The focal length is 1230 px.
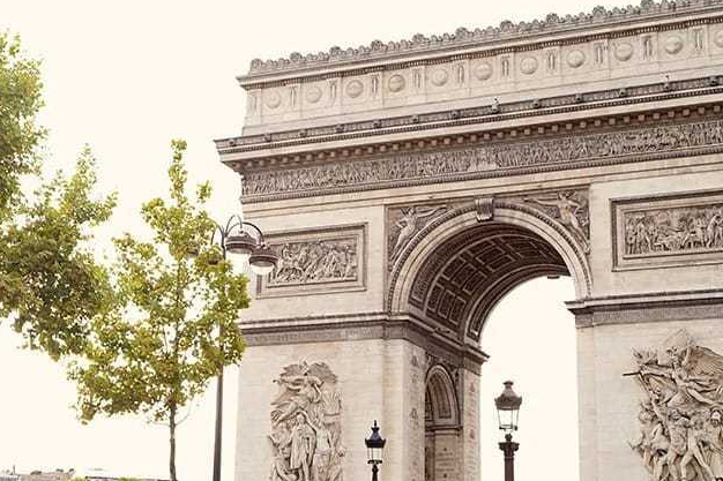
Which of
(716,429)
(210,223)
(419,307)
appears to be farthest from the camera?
(419,307)

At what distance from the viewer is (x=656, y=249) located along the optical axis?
25.6 meters

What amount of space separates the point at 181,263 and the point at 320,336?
9107 millimetres

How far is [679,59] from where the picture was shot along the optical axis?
1040 inches

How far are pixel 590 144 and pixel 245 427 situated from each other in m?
10.0

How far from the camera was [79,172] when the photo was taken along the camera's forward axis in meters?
21.6

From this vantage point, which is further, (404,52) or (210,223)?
(404,52)

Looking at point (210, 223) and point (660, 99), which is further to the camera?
point (660, 99)

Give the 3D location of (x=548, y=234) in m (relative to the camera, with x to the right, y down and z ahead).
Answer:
(4.05, -0.13, 26.75)

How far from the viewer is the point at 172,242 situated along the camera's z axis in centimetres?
1922

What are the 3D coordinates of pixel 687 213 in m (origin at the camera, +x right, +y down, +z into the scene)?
(6.73, -0.55, 25.43)

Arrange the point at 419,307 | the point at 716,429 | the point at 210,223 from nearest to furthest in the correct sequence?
the point at 210,223 < the point at 716,429 < the point at 419,307

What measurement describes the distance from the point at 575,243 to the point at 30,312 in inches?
463

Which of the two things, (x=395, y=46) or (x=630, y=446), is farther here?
(x=395, y=46)

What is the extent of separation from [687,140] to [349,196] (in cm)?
772

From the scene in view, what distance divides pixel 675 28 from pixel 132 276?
13.8 meters

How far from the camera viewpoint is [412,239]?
2788cm

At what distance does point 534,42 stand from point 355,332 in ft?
25.2

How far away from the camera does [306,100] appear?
97.8 feet

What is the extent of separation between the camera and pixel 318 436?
1070 inches

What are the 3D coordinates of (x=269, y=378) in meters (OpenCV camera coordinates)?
(-2.10, 3.17, 28.17)

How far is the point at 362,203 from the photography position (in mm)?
28419

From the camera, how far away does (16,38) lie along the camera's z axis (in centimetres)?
2137
